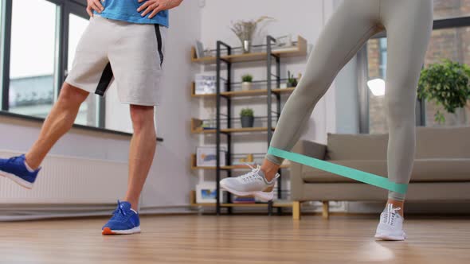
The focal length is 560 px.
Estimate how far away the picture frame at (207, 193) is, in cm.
556.6
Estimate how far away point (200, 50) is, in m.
5.871
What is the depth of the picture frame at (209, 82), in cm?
574.2
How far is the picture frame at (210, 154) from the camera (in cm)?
564.1
